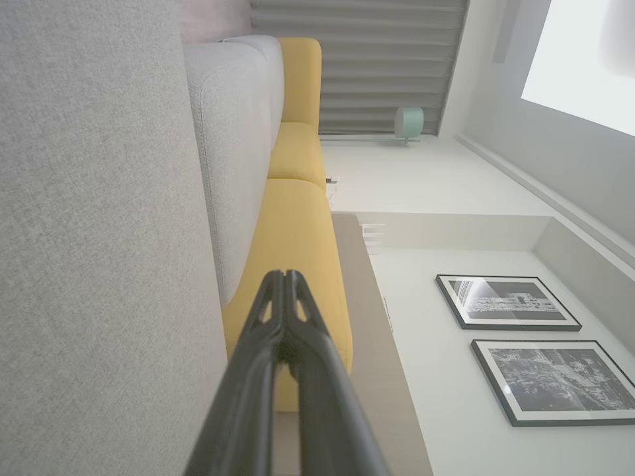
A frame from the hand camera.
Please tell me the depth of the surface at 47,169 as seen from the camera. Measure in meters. About 0.146 meters from the camera.
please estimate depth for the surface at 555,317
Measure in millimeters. Roughly 1804 millimeters.
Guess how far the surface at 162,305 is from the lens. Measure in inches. Depth: 10.8 inches.
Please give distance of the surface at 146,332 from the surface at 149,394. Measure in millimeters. 55 millimeters
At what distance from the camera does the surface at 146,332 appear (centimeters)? It's 24.4 centimeters away.
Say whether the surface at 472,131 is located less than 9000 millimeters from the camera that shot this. yes
